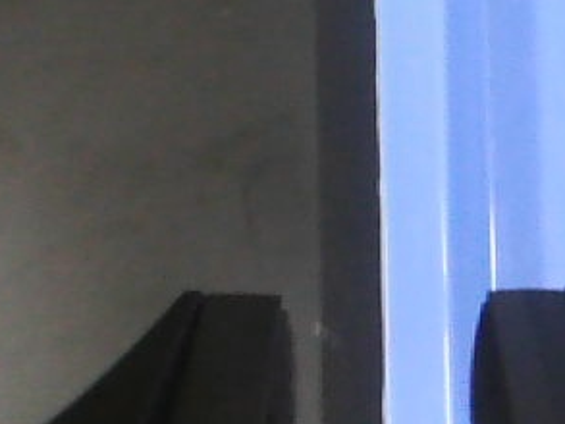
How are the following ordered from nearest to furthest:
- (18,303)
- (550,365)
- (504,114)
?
(550,365), (504,114), (18,303)

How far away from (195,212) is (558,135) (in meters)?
0.088

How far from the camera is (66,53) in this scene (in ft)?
0.766

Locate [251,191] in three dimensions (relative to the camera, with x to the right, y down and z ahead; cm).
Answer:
(-0.7, -0.5, 23.0)

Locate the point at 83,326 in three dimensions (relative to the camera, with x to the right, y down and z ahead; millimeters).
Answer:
(-46, 27, 239)

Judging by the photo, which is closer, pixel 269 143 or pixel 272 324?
pixel 272 324

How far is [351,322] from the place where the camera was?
9.09 inches

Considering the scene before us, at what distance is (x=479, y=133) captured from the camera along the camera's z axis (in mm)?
214

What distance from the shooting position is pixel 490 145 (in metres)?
0.219

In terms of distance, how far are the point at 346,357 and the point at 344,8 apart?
83 millimetres

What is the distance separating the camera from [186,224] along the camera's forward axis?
23.3 centimetres

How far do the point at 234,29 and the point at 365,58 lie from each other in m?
0.033

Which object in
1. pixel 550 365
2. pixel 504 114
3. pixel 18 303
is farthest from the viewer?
pixel 18 303

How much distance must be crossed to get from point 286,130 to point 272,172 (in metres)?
0.011

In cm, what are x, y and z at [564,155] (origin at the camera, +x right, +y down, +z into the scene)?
(6.6, -1.3, 21.9)

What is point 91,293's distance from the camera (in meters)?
0.238

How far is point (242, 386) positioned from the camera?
0.093m

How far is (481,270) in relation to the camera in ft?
0.704

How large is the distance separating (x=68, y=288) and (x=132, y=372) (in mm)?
149

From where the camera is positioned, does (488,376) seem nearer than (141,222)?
Yes

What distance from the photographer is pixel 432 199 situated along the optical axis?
191 millimetres

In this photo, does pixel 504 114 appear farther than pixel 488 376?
Yes
